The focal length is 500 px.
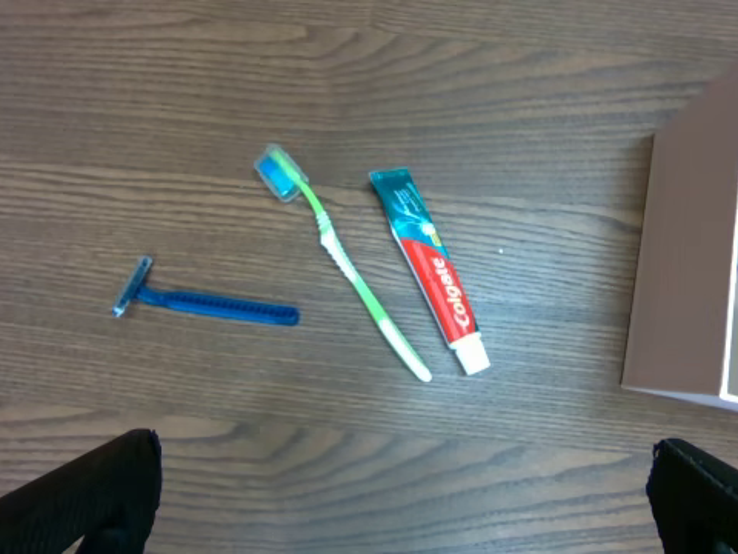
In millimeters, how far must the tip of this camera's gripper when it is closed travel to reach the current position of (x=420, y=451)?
231

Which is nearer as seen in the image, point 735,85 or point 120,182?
point 735,85

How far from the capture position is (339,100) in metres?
0.357

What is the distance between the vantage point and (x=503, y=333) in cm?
32.1

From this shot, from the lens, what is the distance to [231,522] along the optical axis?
0.311 metres

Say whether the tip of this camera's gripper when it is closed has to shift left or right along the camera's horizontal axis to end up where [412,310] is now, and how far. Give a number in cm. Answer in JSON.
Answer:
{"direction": "right", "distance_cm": 2.2}

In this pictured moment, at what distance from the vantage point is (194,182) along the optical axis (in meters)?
0.352

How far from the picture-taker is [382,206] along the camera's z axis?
34.1cm

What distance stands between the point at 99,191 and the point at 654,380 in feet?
1.226

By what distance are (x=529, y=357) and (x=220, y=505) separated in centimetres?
21.4

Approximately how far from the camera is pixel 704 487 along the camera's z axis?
0.074 metres

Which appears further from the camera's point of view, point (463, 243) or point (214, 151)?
point (214, 151)

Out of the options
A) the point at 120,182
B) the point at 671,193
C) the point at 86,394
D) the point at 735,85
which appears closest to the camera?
the point at 735,85

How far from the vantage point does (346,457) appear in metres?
0.313

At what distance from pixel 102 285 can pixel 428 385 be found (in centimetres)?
22.4

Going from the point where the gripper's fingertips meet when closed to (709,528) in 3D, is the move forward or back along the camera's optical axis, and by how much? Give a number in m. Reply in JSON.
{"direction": "back", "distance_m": 0.022}

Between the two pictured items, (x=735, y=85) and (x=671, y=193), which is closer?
(x=735, y=85)

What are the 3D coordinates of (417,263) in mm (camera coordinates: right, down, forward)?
(31, -8, 318)

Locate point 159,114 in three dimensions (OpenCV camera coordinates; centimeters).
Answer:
(-14.7, -11.4, 36.2)

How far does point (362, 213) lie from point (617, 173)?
7.12 inches

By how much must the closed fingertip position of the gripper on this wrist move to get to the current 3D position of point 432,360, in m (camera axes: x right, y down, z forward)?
(0.035, 0.020, 0.226)

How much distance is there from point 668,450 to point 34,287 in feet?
1.237

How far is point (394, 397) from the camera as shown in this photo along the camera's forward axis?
0.318m

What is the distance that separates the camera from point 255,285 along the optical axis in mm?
336

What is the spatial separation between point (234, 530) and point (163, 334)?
0.130m

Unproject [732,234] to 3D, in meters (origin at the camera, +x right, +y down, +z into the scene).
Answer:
(0.173, -0.020, 0.223)

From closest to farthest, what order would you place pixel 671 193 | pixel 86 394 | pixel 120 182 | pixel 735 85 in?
pixel 735 85 → pixel 671 193 → pixel 86 394 → pixel 120 182
